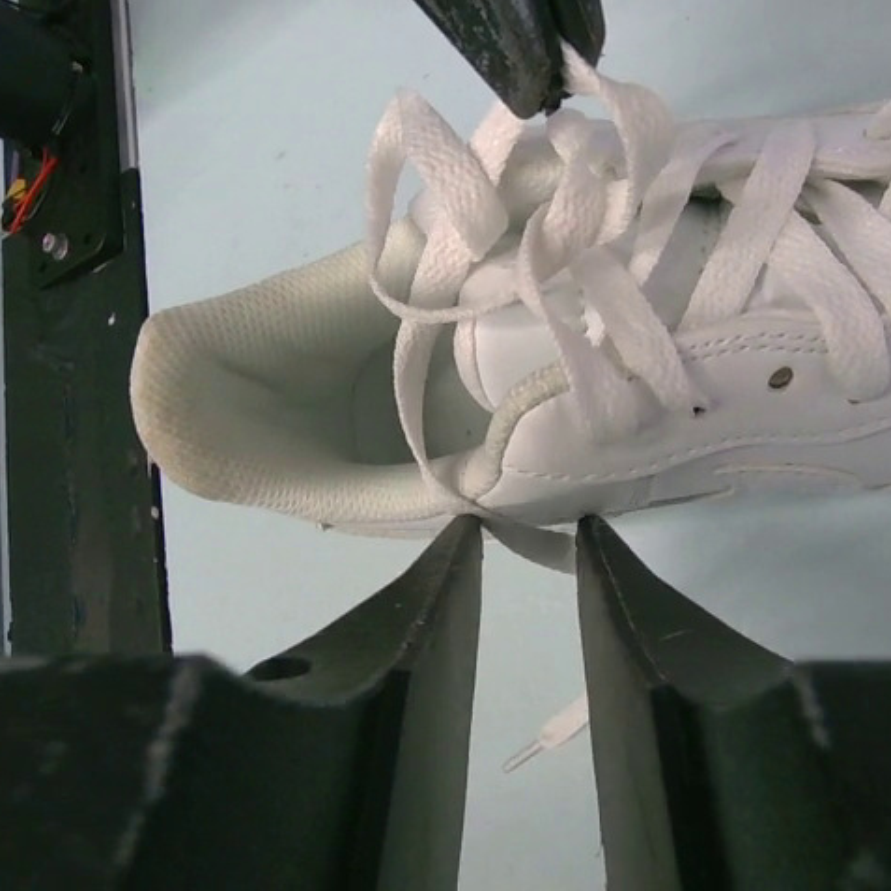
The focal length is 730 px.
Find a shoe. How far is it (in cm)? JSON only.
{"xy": [634, 311], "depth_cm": 10.8}
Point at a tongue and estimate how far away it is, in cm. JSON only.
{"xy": [507, 344], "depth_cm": 12.1}
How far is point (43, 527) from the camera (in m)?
0.367
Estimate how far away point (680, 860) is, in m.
0.061
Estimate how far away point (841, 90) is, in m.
0.201
